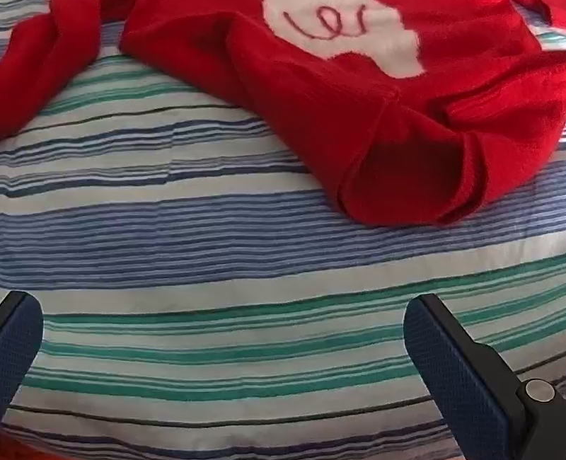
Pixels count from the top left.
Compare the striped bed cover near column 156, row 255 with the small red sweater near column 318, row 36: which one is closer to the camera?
striped bed cover

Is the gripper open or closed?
The gripper is open.

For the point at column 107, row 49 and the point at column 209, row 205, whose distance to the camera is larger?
point at column 107, row 49

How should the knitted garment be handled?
Grip it gently by a thick fold and lift slowly so the knit doesn't stretch or snag.

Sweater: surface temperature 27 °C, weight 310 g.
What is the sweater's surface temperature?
The sweater's surface temperature is 27 °C.

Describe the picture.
A red sweater with a white patch lies rumpled on a striped fabric, with two dark gripper fingers at the lower edges.

